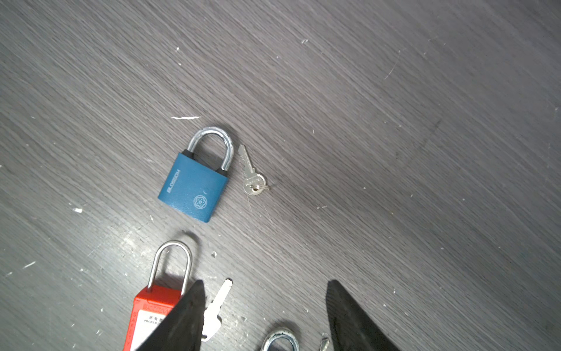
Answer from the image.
<question>Should the hand be moved left or right to match up with the red padlock @ (156, 300)?</question>
<answer>Confirmed: left.</answer>
<question>To aim at the key @ (211, 325), where should the TCP go, across and up or down? Measure in centimeters.</question>
<answer>I'd say 4.7 centimetres left and 9.7 centimetres down.</answer>
<question>Figure out the distance from the fingertips to the steel shackle @ (172, 243). Measure in centimeters.</question>
<answer>I estimate 10.0 centimetres.</answer>
<question>Report fingertip-to-blue padlock @ (193, 185) range. Measure in centimeters.</question>
<answer>I'd put it at 9.5 centimetres.</answer>
<question>What depth does the camera see the key @ (211, 325) at? Measure in centimeters.</question>
<answer>The camera is 17.0 centimetres from the key @ (211, 325).</answer>
